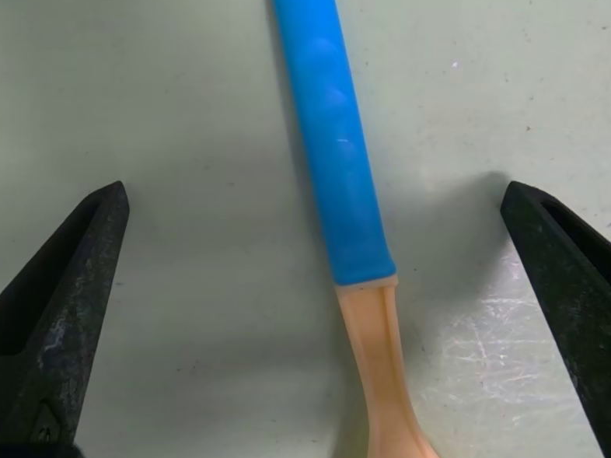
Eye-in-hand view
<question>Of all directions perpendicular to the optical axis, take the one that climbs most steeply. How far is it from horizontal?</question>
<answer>~11 deg</answer>
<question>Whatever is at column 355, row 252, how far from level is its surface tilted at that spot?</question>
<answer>~5 deg</answer>
